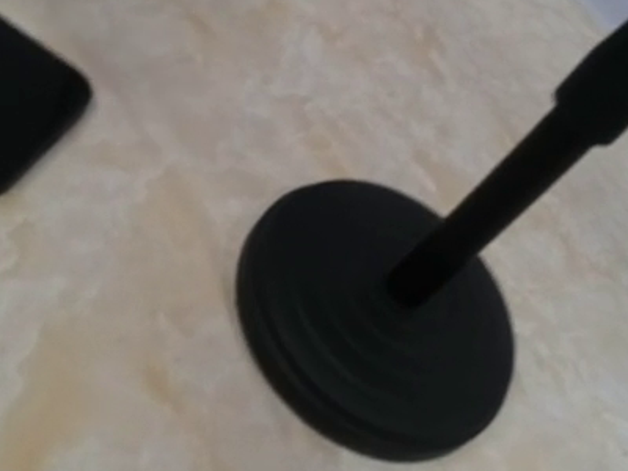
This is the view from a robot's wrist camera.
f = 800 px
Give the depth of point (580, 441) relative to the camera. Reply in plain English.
The distance from the camera to point (580, 441) is 0.315m.
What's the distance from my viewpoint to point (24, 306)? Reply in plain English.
The range from the camera to point (24, 306) is 0.237m.
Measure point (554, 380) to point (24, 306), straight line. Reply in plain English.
Between point (554, 380) and point (24, 306), the distance is 0.214m.
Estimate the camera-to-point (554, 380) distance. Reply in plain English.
Seen from the camera, point (554, 380) lies at a depth of 0.328m.
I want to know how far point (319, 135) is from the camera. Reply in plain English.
From the lens, point (319, 135) is about 0.346m away.
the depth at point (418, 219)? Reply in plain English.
Looking through the camera, point (418, 219) is about 0.317m away.
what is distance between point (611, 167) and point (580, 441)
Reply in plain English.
In the real scene, point (611, 167) and point (580, 441) are separated by 0.193m, point to point.
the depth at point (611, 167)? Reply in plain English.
Along the camera's viewing axis, point (611, 167) is 0.450m out.
